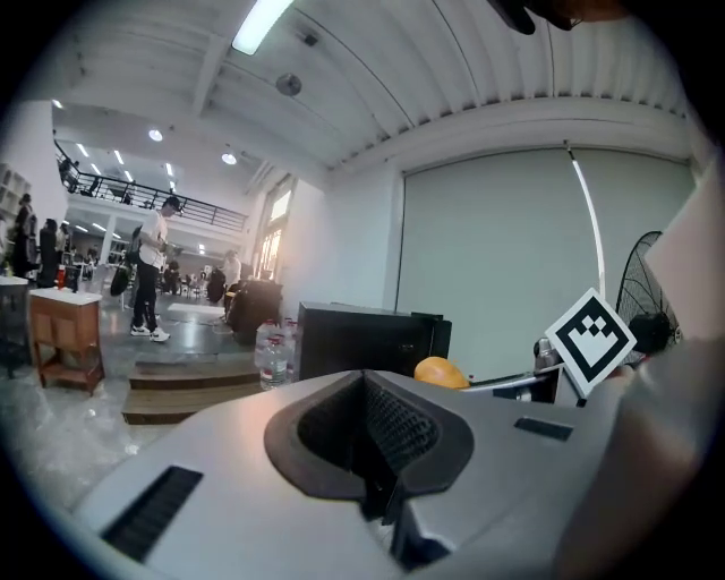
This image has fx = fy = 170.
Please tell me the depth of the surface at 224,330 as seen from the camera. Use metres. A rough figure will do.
2.35 m
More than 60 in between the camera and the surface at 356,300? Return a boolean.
true
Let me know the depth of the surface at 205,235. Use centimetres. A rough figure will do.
418 cm
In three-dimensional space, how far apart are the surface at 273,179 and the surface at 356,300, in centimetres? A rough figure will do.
593 cm
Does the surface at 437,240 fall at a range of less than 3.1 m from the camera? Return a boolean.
true
